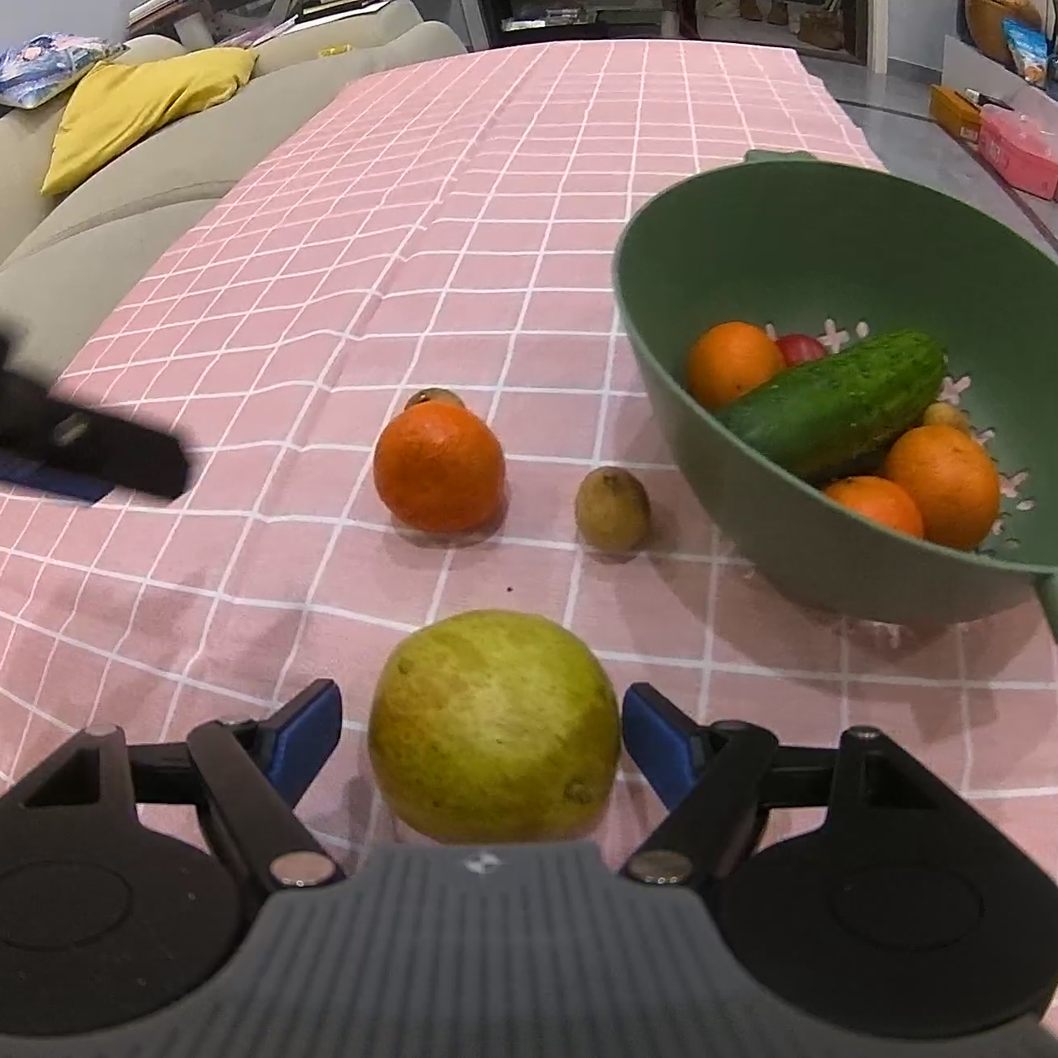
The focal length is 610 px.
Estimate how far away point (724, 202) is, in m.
0.199
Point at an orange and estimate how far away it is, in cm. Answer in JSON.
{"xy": [440, 465], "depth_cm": 19.9}
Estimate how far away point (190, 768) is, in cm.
8.0
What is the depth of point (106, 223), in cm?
63.3
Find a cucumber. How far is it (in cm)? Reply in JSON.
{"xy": [824, 413], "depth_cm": 15.7}
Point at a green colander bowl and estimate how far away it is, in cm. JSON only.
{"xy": [784, 240], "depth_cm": 21.4}
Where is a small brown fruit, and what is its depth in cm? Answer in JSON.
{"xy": [612, 504], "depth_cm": 19.4}
